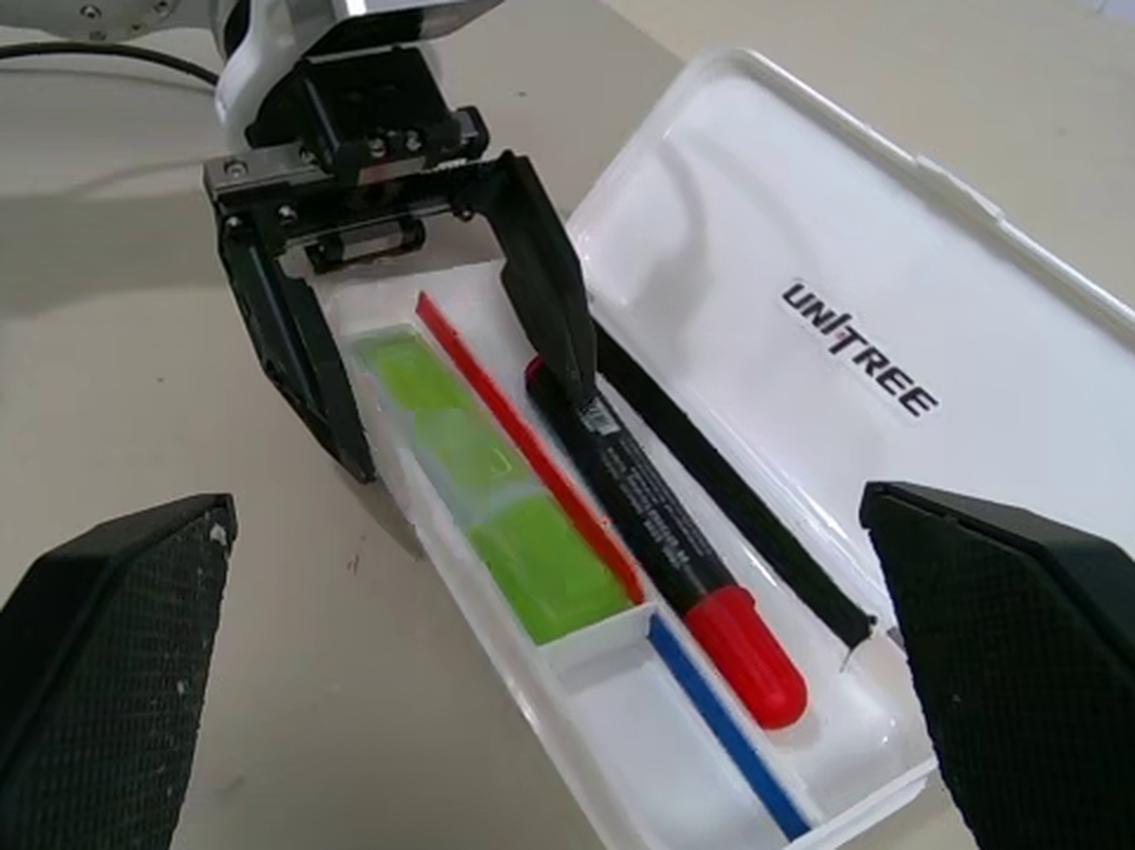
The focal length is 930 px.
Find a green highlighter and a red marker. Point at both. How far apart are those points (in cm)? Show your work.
Green highlighter: at (555, 584), depth ≈ 23.1 cm
Red marker: at (645, 508), depth ≈ 25.3 cm
Difference across the image ≈ 3.1 cm
Depth difference = 25.3 - 23.1 = 2.2 cm
Distance = √(difference across the image² + depth difference²) = √(3.1² + 2.2²) = 3.8 cm
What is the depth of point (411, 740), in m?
0.218
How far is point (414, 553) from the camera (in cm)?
25.4
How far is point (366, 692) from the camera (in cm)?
22.4
